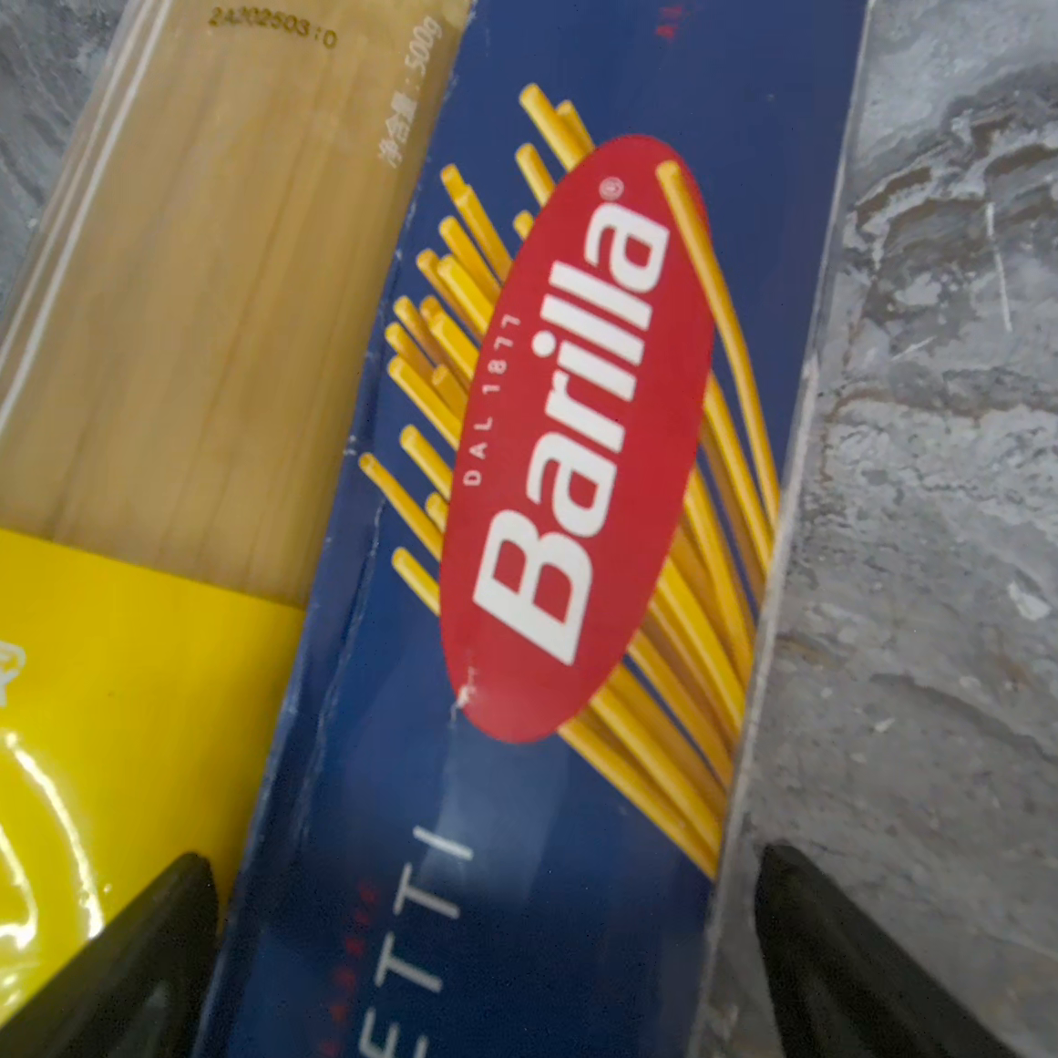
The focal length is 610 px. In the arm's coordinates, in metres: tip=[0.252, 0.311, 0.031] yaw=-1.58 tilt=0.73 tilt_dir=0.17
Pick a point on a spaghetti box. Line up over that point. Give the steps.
Spaghetti box: at (592, 426)
Going straight down, the gripper lands at: (471, 884)
Offset right in the image ≈ 0.021 m
Offset up in the image ≈ 0.059 m
Image right, in the arm's axes = (cos(yaw), sin(yaw)) = (cos(-1.58), sin(-1.58)) = (-0.009, -1.000)
Image up, in the arm's axes = (-sin(yaw), cos(yaw)) = (1.000, -0.009)
Move = offset right × image right + offset up × image up = 0.021 × (-0.009, -1.000) + 0.059 × (1.000, -0.009) = (0.059, -0.022) m
Goal = tip + move = (0.252, 0.311) + (0.059, -0.022) = (0.311, 0.289) m
Length of the move = √(0.059² + (-0.022)²) = 0.063 m
Already lined up (within 0.02 m)? 0.063 ≥ 0.02, so no
